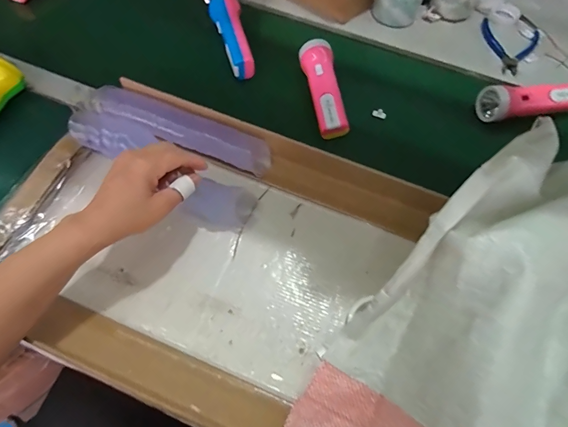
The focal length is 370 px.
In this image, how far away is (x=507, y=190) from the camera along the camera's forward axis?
0.33m

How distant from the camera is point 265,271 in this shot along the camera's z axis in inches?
17.60

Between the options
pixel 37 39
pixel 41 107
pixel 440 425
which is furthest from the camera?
pixel 37 39

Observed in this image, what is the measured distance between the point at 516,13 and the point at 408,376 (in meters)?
0.75

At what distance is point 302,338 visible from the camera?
0.41 meters

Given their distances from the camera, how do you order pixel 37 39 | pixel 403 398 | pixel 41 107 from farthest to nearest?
1. pixel 37 39
2. pixel 41 107
3. pixel 403 398

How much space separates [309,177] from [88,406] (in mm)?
403

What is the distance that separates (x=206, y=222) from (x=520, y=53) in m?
0.64

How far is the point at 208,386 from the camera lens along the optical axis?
15.27 inches

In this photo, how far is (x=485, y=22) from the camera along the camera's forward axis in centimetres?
70.4

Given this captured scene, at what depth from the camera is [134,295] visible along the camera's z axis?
431 millimetres

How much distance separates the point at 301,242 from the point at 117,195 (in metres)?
0.22

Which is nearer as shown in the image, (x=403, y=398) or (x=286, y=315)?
(x=403, y=398)

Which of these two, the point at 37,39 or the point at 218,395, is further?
the point at 37,39

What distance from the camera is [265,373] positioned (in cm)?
39.8

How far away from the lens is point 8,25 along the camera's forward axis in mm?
680

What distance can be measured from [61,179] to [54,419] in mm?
292

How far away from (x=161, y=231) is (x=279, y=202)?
156 millimetres

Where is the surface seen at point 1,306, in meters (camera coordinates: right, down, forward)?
(-0.240, 0.079, 0.313)

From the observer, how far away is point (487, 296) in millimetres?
292

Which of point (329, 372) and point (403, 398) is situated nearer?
point (403, 398)

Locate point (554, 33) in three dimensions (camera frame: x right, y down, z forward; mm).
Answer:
(529, -351, 717)

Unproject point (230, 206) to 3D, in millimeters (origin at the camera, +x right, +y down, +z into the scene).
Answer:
(-69, -10, 476)
